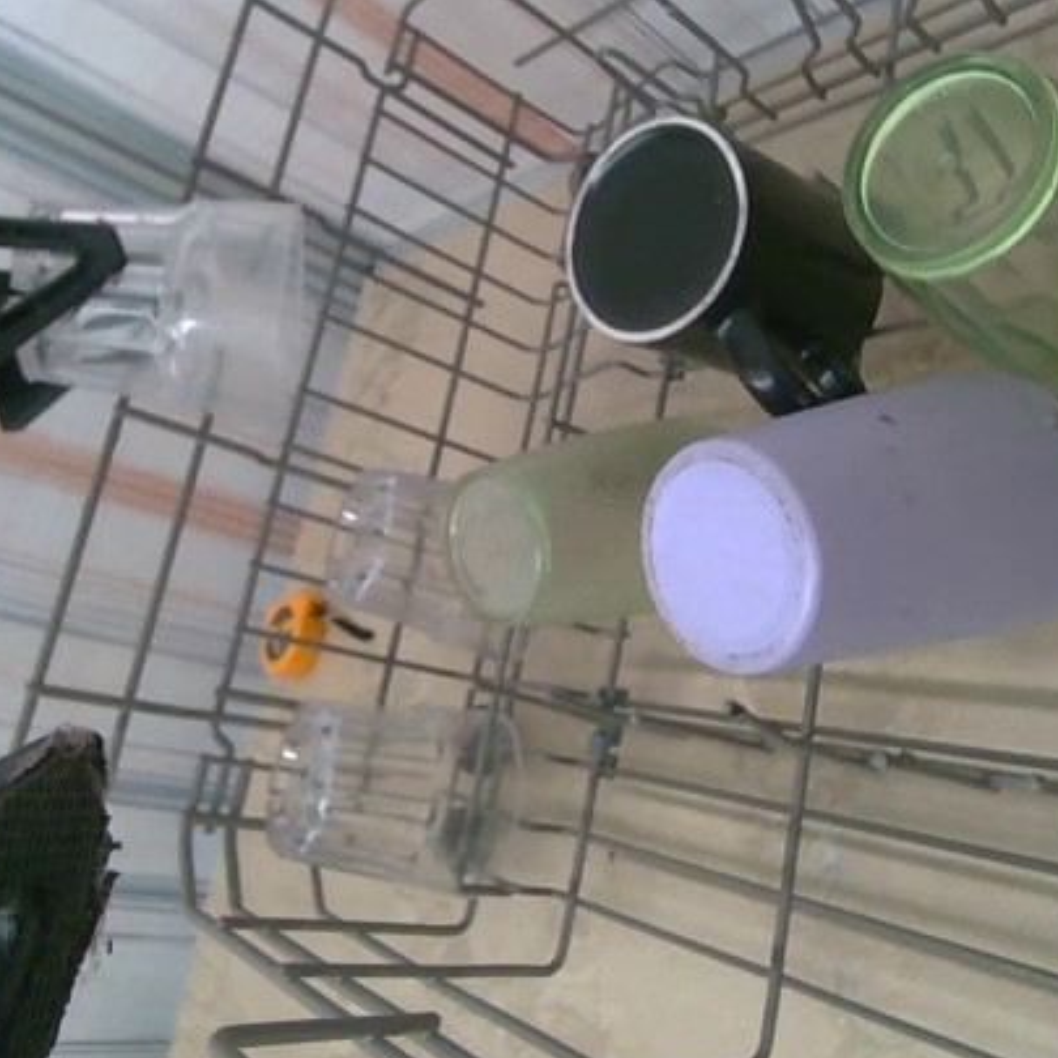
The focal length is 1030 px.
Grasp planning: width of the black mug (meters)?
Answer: 0.071
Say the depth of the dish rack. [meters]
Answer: 0.408
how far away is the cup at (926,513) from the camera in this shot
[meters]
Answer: 0.259
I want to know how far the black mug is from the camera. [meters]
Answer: 0.338
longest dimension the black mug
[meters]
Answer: 0.122
